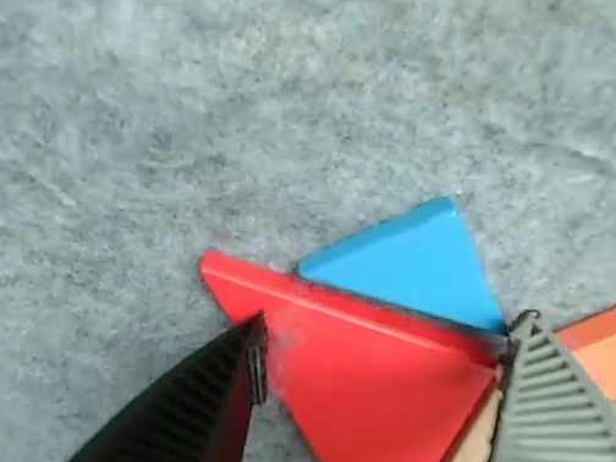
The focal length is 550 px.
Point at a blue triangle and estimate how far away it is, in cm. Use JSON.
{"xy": [411, 263], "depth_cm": 11.2}
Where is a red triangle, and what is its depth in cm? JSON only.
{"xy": [380, 386], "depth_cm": 12.6}
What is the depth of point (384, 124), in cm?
10.9
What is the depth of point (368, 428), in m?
0.13
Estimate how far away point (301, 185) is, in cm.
11.5
